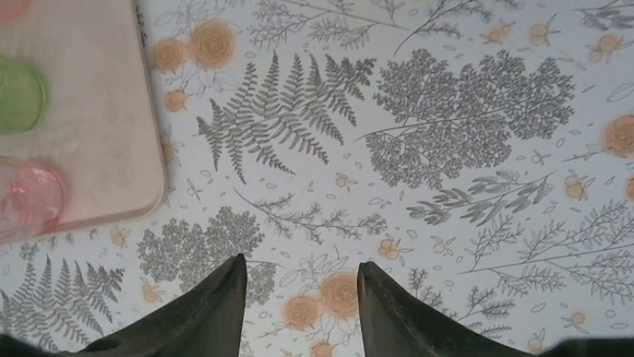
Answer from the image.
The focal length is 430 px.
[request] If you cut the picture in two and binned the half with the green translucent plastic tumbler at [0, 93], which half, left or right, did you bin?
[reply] Left.
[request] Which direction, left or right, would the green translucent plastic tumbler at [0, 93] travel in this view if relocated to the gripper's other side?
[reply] Right.
